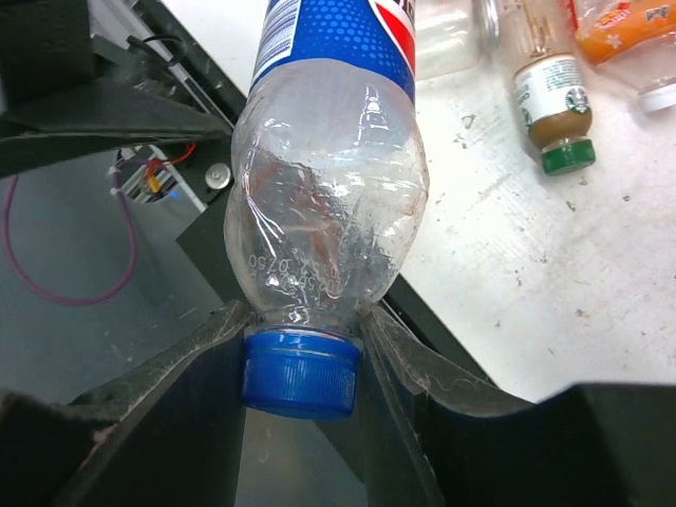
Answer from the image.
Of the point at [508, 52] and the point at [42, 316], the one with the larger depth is the point at [42, 316].
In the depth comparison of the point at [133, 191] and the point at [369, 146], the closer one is the point at [369, 146].
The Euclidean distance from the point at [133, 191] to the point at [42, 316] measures 0.203 metres.
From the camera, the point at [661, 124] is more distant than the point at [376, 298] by 0.281 metres.
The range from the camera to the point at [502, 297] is 0.432 metres.
